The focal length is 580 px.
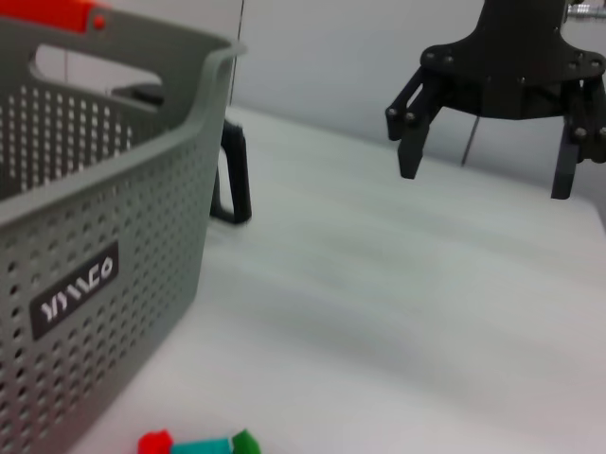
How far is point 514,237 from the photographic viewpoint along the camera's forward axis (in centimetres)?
66.1

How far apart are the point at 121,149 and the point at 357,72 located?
0.524 m

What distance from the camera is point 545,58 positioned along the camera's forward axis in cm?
33.9

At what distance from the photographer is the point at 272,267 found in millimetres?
501

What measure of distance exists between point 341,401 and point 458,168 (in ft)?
1.867

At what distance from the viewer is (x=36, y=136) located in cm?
45.0

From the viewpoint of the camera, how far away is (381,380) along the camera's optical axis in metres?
0.390

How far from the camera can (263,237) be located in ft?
1.799

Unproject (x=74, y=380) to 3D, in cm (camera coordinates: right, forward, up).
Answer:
(-10.5, 27.5, -7.1)

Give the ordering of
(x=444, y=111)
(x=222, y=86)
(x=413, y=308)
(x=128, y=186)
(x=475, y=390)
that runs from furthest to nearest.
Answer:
(x=444, y=111) > (x=413, y=308) > (x=475, y=390) > (x=222, y=86) > (x=128, y=186)

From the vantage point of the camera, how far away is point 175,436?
319mm

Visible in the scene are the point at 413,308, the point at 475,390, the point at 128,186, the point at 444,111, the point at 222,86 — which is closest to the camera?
the point at 128,186

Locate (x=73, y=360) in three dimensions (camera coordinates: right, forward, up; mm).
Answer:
(-103, 268, -60)

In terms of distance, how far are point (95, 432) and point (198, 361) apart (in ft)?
0.263

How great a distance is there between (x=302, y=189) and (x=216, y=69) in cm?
36.9

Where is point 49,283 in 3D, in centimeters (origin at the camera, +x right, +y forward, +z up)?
(-10.0, 23.6, -2.1)

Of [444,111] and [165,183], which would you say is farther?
[444,111]

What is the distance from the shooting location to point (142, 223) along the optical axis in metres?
0.295

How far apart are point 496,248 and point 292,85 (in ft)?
1.443

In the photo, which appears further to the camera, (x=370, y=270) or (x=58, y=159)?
(x=370, y=270)

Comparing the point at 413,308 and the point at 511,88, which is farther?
the point at 413,308

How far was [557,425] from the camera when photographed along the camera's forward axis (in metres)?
0.384
